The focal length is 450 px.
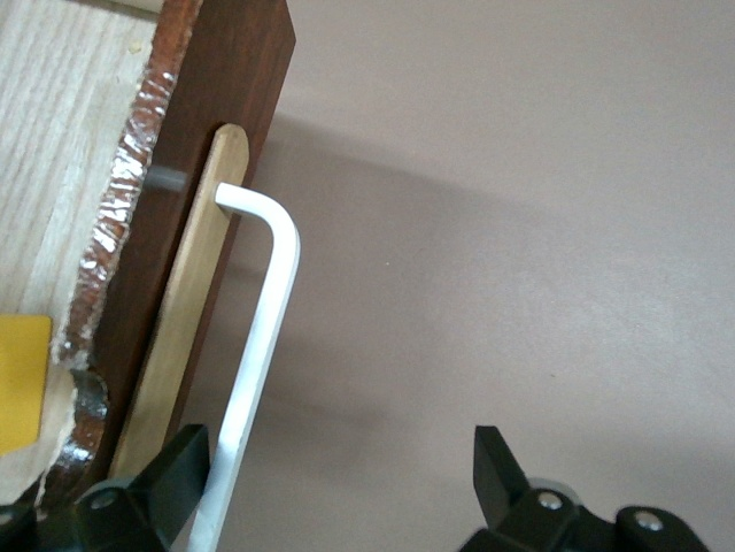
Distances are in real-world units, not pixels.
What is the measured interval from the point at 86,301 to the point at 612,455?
11.37 inches

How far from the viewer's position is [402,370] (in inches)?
11.15

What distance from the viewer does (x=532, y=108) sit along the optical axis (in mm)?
295

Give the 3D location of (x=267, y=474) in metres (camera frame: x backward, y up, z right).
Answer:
(-0.283, -0.123, -0.066)

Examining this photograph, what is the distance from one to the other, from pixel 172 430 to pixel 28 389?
0.064 metres

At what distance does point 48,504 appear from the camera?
0.389ft

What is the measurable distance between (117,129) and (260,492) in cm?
22.3

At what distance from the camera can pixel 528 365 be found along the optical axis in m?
0.278

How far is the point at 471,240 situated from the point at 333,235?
0.296 ft

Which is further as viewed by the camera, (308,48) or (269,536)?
(308,48)

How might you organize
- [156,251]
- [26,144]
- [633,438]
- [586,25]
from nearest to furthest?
[156,251] → [26,144] → [633,438] → [586,25]

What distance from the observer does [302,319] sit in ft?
0.955

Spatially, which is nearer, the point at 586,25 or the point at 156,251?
the point at 156,251

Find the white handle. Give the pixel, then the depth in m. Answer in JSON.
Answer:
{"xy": [258, 358], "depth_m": 0.142}

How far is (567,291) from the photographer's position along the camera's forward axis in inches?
11.08

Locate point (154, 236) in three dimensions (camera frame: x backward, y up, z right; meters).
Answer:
(-0.129, 0.013, -0.063)

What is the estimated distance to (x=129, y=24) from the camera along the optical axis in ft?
0.629

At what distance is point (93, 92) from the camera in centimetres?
18.9
